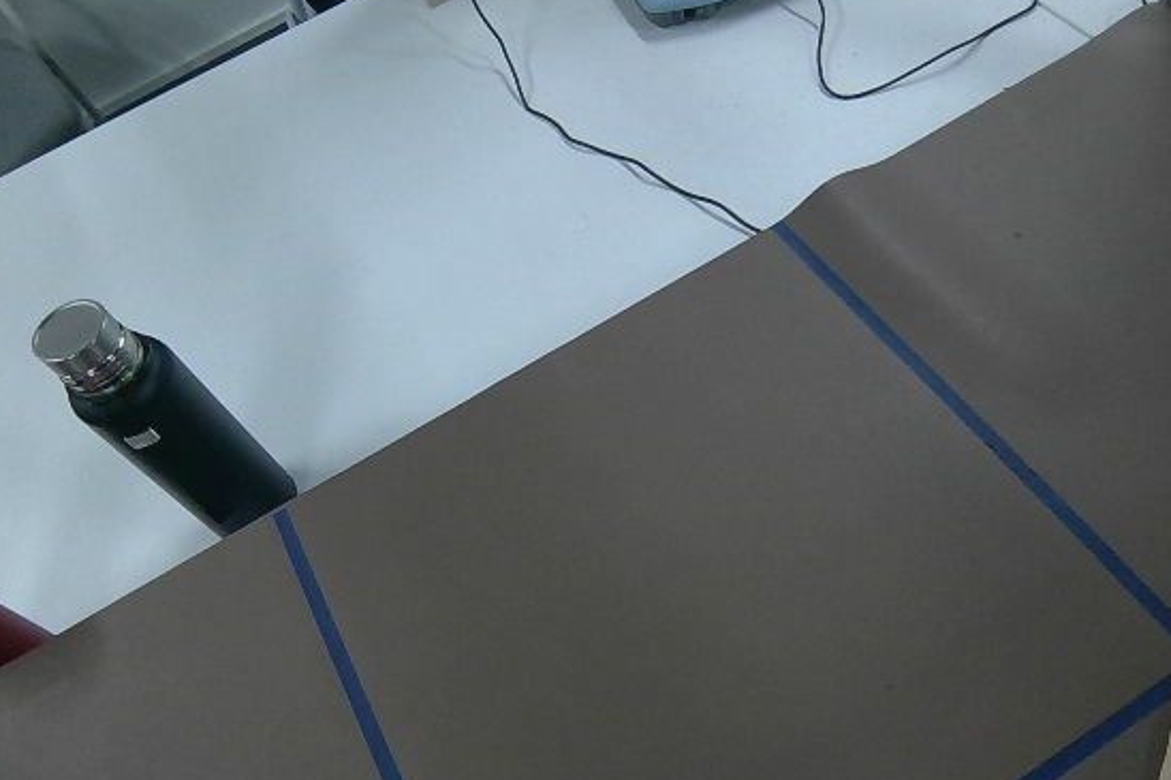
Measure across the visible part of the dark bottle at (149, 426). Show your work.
Physical size: about 6.5 cm
Edge pixels: (122, 454), (195, 381)
Apparent size = sqrt((195 - 122)^2 + (454 - 381)^2) = 103 px
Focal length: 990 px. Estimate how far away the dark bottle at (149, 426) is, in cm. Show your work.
Depth = focal length * physical size / apparent size = 990 * 6.5 / 103 = 62.5 cm
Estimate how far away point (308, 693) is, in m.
0.596
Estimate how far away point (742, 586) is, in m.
0.583
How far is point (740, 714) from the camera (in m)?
0.546
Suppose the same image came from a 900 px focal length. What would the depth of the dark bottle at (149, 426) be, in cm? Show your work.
Depth = focal length * physical size / apparent size = 900 * 6.5 / 103 = 56.8 cm
